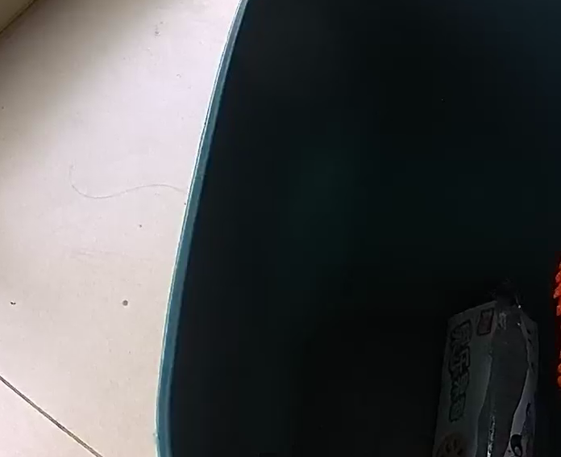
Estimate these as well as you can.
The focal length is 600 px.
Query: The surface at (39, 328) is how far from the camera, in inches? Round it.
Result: 17 in
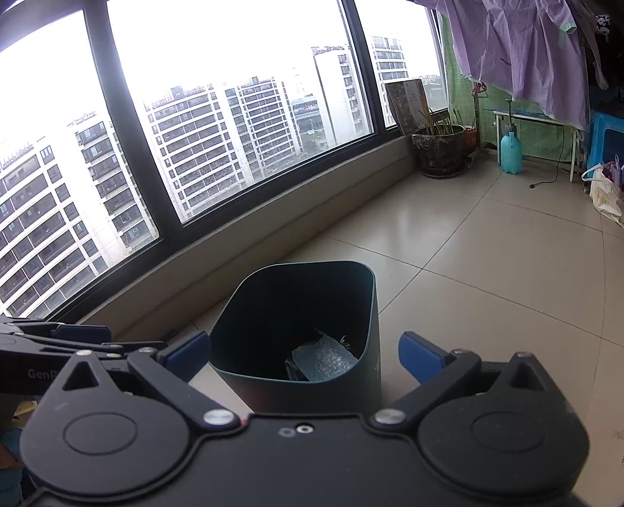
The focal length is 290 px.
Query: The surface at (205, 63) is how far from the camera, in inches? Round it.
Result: 32 in
